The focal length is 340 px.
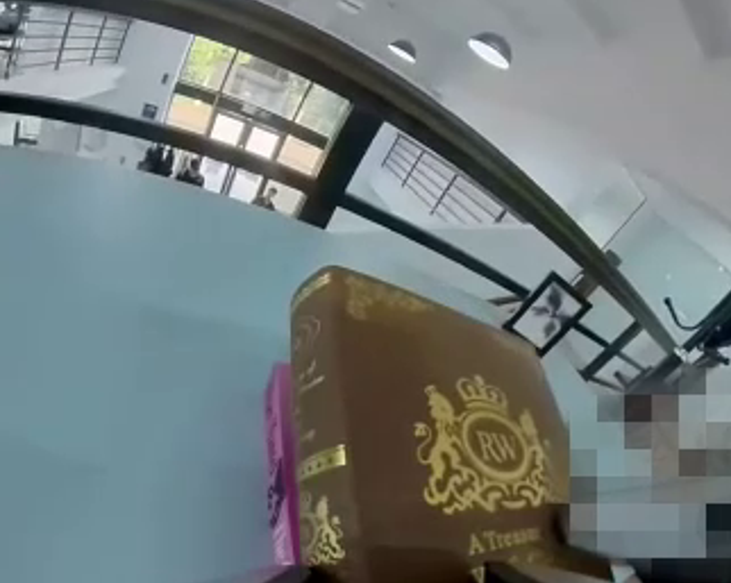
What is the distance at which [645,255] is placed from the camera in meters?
3.99

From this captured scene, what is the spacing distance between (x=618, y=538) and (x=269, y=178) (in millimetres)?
681

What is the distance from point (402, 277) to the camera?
0.60 meters

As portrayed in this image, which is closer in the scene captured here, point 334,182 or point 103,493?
point 103,493

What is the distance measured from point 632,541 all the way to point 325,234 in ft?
1.82

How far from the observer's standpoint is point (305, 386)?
0.381 ft

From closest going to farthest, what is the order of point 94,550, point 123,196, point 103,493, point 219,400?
point 94,550 → point 103,493 → point 219,400 → point 123,196

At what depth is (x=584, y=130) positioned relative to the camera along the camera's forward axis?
3.65 metres

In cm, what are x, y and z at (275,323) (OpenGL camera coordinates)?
(-8.4, -2.8, -31.9)

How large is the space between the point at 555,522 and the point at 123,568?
0.663ft

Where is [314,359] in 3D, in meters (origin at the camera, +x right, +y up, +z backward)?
(-0.018, -0.024, -0.120)

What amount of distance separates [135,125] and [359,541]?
0.69 metres

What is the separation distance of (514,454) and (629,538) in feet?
0.21

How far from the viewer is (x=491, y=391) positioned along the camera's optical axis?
0.468ft

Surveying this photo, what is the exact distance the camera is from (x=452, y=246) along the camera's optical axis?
0.84 metres

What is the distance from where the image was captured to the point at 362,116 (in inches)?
23.91

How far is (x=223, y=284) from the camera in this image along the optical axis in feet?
1.08

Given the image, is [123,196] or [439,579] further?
[123,196]

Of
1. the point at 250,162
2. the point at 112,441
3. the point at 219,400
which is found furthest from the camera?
the point at 250,162

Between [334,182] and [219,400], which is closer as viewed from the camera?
[219,400]

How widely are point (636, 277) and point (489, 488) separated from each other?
210.61 inches

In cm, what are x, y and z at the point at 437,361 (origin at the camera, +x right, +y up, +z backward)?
(3.0, -2.8, -13.8)

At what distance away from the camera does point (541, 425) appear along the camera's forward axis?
0.15 meters
